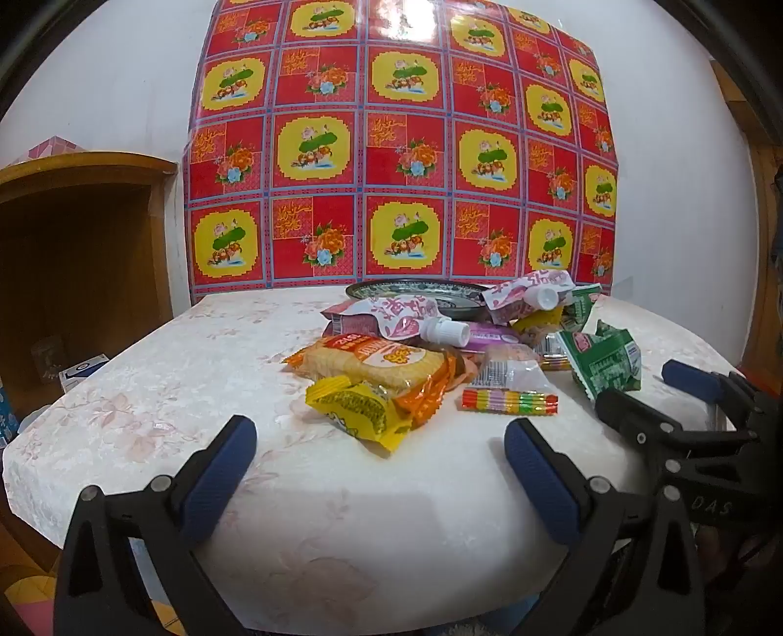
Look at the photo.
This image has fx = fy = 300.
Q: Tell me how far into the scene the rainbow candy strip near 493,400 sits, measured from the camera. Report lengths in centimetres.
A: That's 13.6 cm.
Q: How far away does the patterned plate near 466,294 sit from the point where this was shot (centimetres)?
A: 36.7 cm, roughly.
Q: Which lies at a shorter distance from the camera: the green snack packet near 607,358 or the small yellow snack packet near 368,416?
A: Pretty sure it's the small yellow snack packet.
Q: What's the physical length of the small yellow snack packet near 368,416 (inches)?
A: Maybe 1.7 in.
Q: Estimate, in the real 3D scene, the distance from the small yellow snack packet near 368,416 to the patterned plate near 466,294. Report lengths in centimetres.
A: It comes to 28.9 cm.
